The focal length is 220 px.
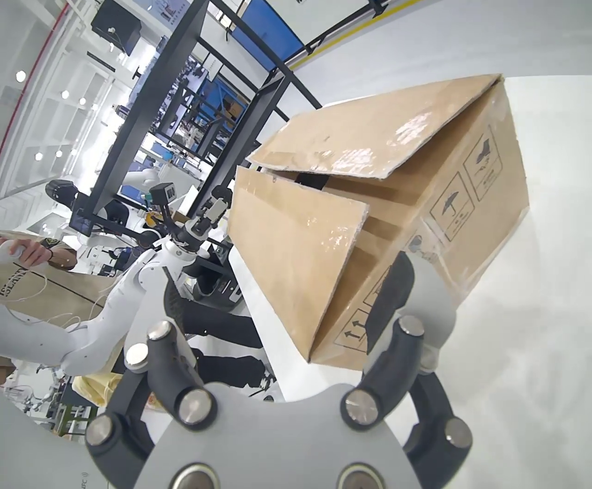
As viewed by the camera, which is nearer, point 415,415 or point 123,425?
point 123,425

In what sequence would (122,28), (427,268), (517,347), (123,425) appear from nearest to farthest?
(123,425)
(427,268)
(517,347)
(122,28)

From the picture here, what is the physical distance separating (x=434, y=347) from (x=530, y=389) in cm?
20.3

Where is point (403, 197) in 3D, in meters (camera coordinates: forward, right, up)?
(0.165, 0.080, 0.034)

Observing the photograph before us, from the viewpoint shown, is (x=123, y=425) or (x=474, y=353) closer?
(x=123, y=425)

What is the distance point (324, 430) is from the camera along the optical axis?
0.052 m

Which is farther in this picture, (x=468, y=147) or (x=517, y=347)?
(x=517, y=347)

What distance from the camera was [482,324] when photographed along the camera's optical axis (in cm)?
22.4

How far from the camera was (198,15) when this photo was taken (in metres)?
0.611

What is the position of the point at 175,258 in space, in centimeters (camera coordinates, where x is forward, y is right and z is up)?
(47.4, -25.5, -3.3)

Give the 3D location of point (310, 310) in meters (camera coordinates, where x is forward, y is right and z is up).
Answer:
(0.174, 0.012, -0.052)

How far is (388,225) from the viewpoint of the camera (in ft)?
0.538

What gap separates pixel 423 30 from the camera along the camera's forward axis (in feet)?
5.155

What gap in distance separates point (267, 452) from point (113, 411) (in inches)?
2.11

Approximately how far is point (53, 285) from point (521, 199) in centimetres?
114.0

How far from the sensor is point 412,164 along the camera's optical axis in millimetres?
169

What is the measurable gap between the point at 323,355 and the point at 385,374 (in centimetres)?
12.5

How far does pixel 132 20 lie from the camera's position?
2273mm

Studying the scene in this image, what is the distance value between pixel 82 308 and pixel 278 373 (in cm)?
73.6

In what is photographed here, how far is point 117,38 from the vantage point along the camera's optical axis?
230.6 cm

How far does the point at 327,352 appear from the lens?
0.587 ft

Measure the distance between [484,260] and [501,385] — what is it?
0.117 metres

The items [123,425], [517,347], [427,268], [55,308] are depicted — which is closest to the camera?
[123,425]
